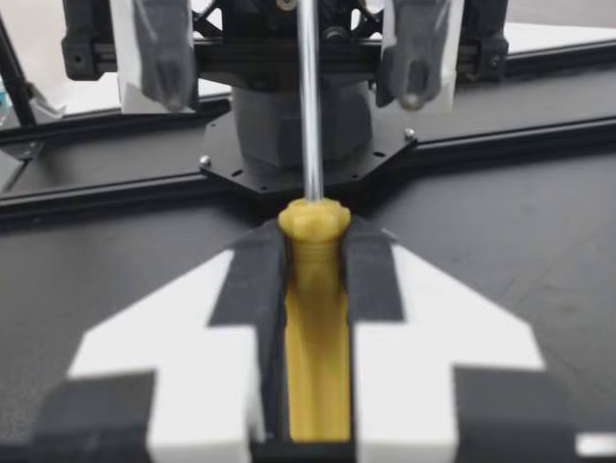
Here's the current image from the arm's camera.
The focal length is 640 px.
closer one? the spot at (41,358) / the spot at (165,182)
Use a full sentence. Of the spot at (41,358) and the spot at (165,182), nearest the camera position is the spot at (41,358).
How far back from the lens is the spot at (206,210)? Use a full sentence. The estimated depth of the spot at (206,210) from the camera is 57.5 cm.
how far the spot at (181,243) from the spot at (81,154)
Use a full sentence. The spot at (81,154) lies at a distance from the spot at (181,243) of about 23.7 cm.
